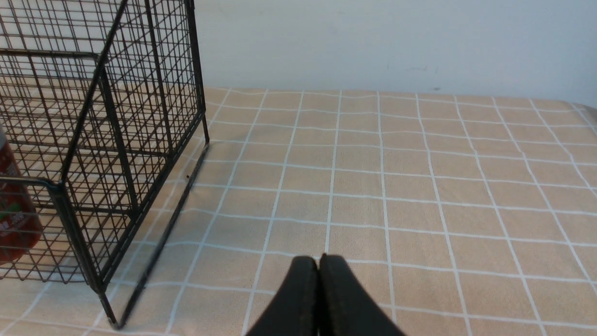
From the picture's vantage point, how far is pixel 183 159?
46.1 cm

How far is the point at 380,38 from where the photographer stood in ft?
1.85

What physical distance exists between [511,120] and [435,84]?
0.359ft

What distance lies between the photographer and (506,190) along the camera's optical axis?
1.401ft

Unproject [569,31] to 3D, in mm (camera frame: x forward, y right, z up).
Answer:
(537, 331, 167)

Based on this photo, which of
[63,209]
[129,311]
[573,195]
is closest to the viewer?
[63,209]

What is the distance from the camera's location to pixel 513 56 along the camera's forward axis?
56.3cm

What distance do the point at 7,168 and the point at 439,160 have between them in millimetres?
384

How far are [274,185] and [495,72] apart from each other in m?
0.35

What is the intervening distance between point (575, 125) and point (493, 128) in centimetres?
10.4

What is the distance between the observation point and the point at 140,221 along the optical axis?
0.32 meters

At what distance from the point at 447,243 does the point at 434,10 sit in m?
0.31

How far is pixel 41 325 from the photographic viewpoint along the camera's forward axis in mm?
298

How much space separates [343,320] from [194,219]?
32.3 centimetres

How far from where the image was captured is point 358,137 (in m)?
0.51

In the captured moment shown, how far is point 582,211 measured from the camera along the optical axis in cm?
40.2

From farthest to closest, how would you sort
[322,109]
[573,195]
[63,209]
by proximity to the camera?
[322,109] → [573,195] → [63,209]

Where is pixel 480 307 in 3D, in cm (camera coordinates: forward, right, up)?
(31.3, 13.0, -10.0)

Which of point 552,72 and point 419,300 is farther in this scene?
point 552,72

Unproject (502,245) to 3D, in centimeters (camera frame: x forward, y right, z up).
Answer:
(36.5, 17.1, -6.5)

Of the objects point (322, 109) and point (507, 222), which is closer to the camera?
point (507, 222)

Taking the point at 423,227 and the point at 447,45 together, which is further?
the point at 447,45

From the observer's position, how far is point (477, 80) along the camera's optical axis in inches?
23.12
